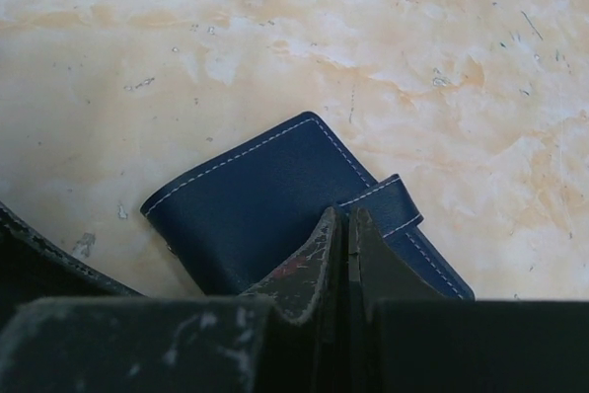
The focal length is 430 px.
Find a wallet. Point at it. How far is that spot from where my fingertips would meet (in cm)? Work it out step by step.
Where the fingertips would meet: at (348, 218), depth ≈ 14.9 cm
Wallet: at (232, 214), depth ≈ 14.5 cm
Ahead = object depth - fingertip depth = 14.5 - 14.9 = -0.4 cm
Right of the fingertips ≈ -3.9 cm
Down from the fingertips ≈ -0.1 cm
Total distance = √(ahead² + right² + down²) = √((-0.4)² + (-3.9)² + (-0.1)²) = 3.9 cm
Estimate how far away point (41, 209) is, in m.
0.133
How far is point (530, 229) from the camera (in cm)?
20.2
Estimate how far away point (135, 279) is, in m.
0.134
